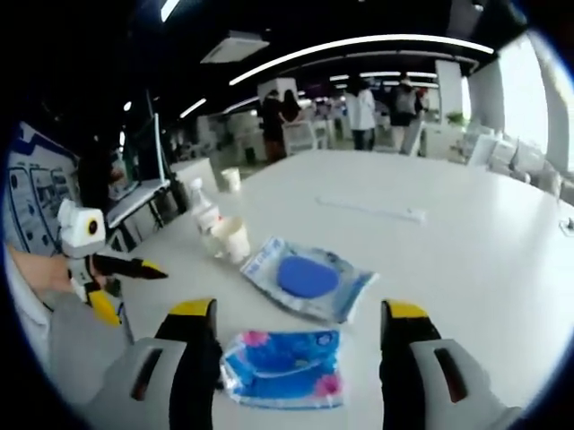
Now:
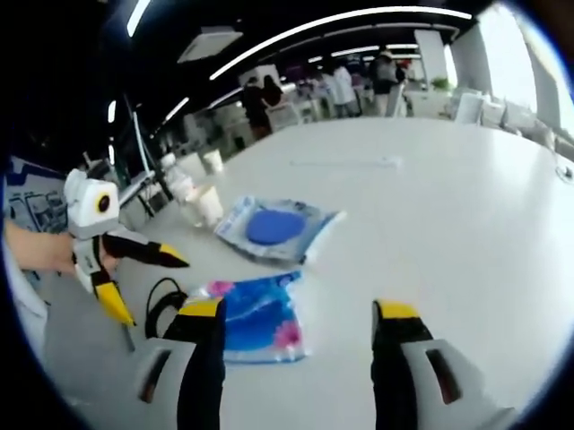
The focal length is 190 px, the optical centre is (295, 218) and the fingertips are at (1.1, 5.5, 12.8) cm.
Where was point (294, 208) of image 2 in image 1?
[326, 259]
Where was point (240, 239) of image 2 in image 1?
[272, 286]
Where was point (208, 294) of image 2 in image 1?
[243, 343]
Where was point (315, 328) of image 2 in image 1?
[351, 382]
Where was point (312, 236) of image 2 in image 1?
[350, 297]
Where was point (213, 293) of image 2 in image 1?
[248, 343]
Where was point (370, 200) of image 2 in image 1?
[398, 259]
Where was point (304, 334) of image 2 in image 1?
[342, 386]
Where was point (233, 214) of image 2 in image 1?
[261, 255]
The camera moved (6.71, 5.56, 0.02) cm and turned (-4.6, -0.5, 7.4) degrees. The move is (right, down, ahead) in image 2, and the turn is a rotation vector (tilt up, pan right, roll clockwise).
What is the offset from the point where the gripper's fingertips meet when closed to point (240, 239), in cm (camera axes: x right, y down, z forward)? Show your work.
In image 1: (272, 286)
Lens distortion: small
With the camera's turn undone = (272, 286) rotated by (4.6, 0.5, -7.4) degrees = (282, 271)
Parallax in x = 282 - 240 = 42 px
Pixels from centre = 282 - 295 = -13 px
Depth = (focal length * move right - pixels from centre * move ahead) / parallax = (190 * 6.71 - (-13) * 0.02) / 42 = (1274.9 - (-0.26)) / 42 = 1275.16 / 42 = 30.4 cm
Right of the camera ~ -9.2 cm
Down from the camera ~ 3.5 cm
From the fingertips = (right, down, depth) - fingertips = (-9.2, 3.5, 30.4) - (1.1, 5.5, 12.8) = (-10.3, -2.0, 17.6) cm
Is that point where the fingertips would close? no
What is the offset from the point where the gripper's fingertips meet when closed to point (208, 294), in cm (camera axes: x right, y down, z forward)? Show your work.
In image 1: (243, 343)
Lens distortion: too large to triangulate
Depth by eye ~ 21.4 cm
Right of the camera ~ -11.3 cm
Down from the camera ~ 9.8 cm
From the fingertips = (right, down, depth) - fingertips = (-11.3, 9.8, 21.4) - (1.1, 5.5, 12.8) = (-12.4, 4.3, 8.6) cm
Is that point where the fingertips would close? no
